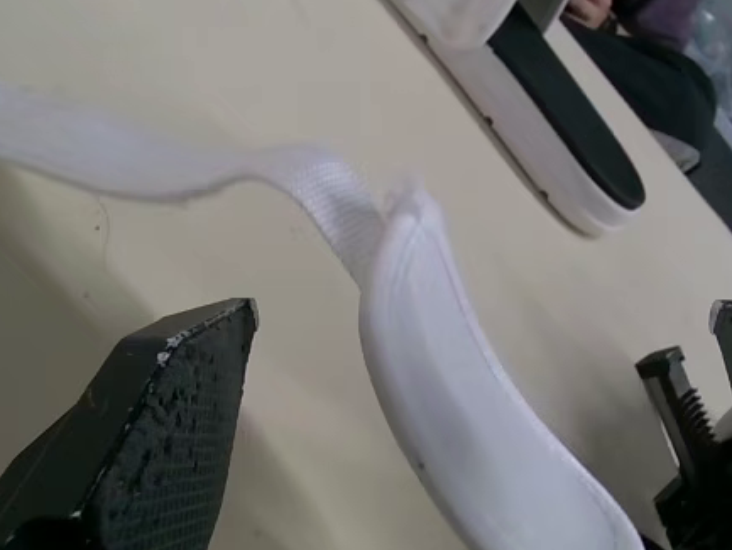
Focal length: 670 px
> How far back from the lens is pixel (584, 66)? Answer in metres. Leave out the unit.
0.522
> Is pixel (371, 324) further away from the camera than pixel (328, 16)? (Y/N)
N
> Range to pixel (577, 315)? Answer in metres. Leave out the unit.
0.283
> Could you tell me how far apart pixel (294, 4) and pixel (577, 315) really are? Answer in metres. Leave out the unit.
0.173
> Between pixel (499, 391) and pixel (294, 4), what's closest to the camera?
pixel (499, 391)
